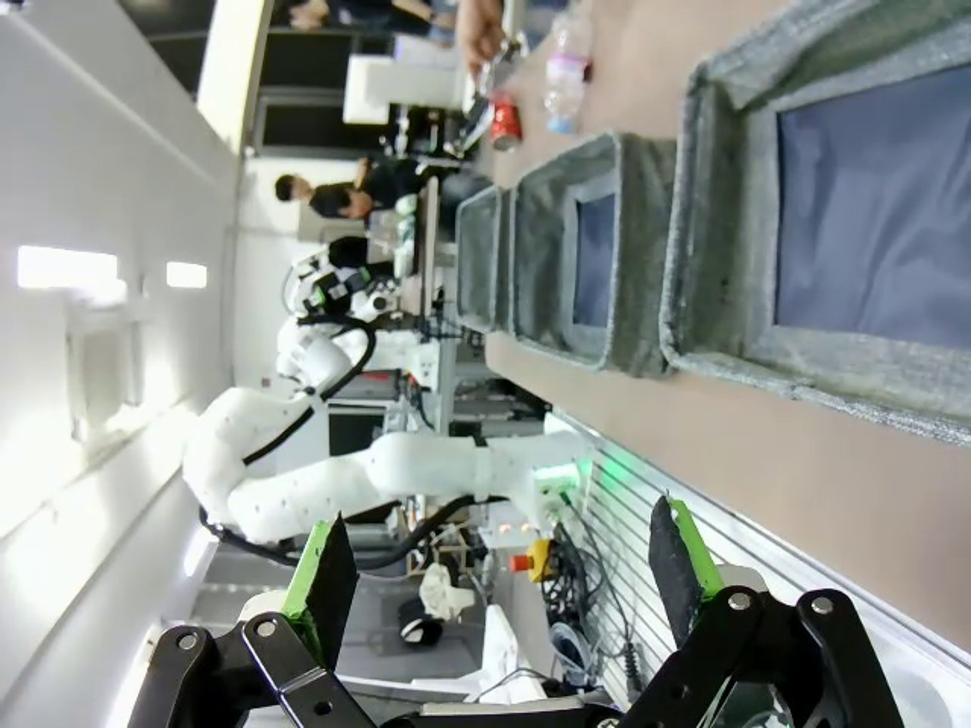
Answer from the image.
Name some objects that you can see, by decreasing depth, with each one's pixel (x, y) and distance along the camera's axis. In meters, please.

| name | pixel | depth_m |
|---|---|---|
| gray fabric storage bin | [483, 219] | 1.004 |
| red soda can | [505, 123] | 0.936 |
| gray fabric storage bin | [589, 225] | 0.662 |
| clear plastic bottle | [568, 64] | 0.643 |
| gray fabric storage bin | [718, 317] | 0.385 |

